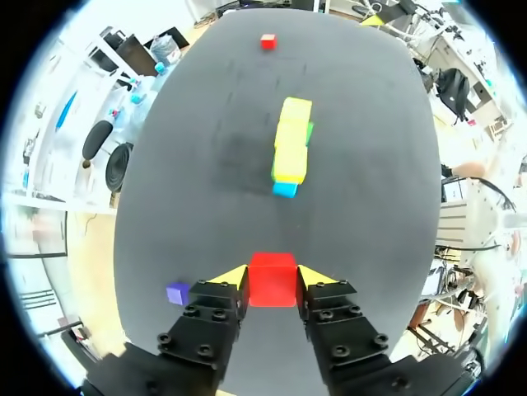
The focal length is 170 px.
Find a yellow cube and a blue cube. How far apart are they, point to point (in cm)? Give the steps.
Yellow cube: at (290, 167), depth: about 16.9 cm
Blue cube: at (281, 189), depth: about 23.1 cm
Gap across the image: about 1.9 cm
Depth gap = 23.1 - 16.9 = 6.2 cm
Total distance = sqrt(gap across the image^2 + depth gap^2) = sqrt(1.9^2 + 6.2^2) = 6.5 cm
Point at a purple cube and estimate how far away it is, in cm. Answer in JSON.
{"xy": [176, 290], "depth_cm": 22.3}
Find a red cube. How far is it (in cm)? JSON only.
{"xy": [272, 270], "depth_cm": 9.9}
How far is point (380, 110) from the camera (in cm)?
25.9
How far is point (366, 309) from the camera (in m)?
0.22
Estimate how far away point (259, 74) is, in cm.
28.4
